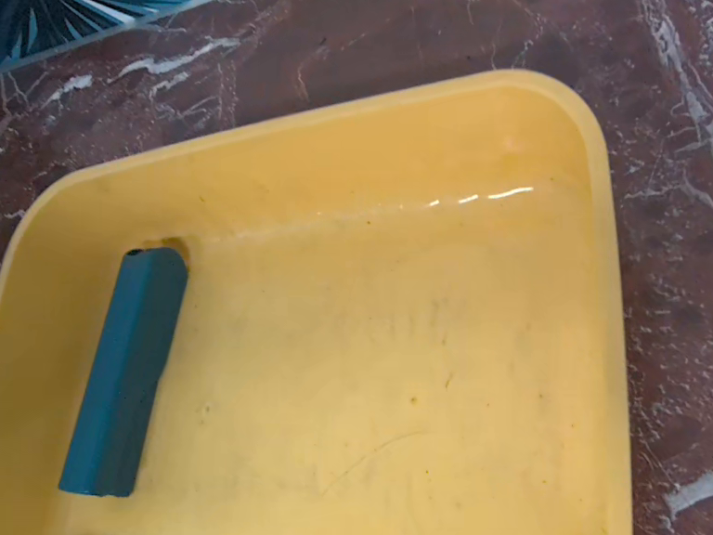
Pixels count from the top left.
> Find the difference in distance from the camera, the spot at (224, 234) versus the spot at (317, 124).
Roughly 3.8 in.
> Calculate the distance from the spot at (317, 124) to the spot at (657, 511).
Roughly 9.0 in.
> The spot at (196, 289) and the spot at (671, 254): which of them is farther from the lens?
The spot at (196, 289).
> For this image, determine the depth of the spot at (282, 1).
Roughly 18.9 in.
> Tell me how far into the scene the spot at (657, 511) sits, measured from the camera.
Roughly 9.8 in.
